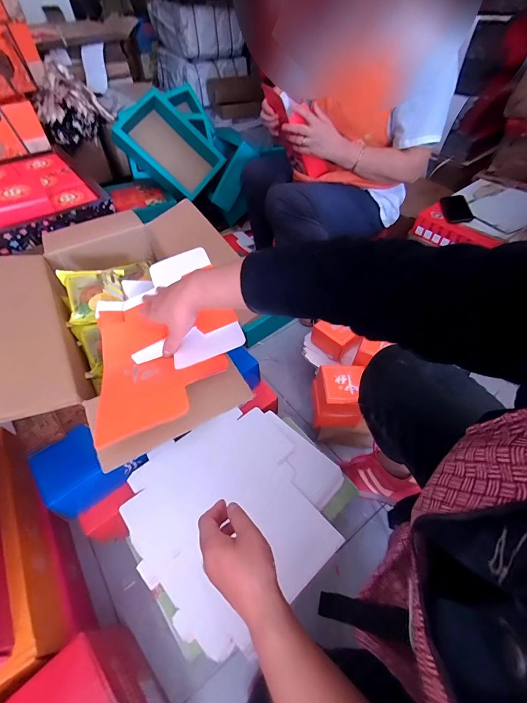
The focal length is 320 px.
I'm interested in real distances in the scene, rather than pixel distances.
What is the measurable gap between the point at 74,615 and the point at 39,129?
4.736 ft

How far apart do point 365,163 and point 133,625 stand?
119.7cm

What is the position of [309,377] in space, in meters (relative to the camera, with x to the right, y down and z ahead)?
(0.155, 0.087, 1.069)

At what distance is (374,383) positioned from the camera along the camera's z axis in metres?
0.460

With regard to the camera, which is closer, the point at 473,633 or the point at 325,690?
the point at 473,633

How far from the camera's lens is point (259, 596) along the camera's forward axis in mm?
293

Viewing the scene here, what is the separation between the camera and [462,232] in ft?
3.473

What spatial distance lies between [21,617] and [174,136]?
5.218ft

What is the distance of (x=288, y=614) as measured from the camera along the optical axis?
287 millimetres

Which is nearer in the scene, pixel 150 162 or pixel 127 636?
pixel 127 636

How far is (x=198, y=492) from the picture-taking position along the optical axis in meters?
0.608

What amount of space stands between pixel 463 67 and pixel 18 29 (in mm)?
1580

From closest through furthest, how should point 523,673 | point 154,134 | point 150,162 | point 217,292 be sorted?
point 523,673 → point 217,292 → point 150,162 → point 154,134

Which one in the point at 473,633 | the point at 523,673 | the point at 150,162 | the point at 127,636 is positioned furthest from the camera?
the point at 150,162

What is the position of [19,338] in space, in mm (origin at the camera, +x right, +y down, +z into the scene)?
(-330, -18, 434)

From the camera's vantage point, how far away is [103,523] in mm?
588

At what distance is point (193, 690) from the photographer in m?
0.606

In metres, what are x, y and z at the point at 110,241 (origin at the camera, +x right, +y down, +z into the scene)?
(-0.328, -0.236, 0.687)

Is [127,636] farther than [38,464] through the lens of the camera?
Yes

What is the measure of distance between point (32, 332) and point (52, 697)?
513 mm

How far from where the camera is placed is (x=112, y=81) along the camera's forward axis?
5.963 ft

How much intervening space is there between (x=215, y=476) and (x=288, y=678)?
0.378 m

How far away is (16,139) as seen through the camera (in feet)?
3.669
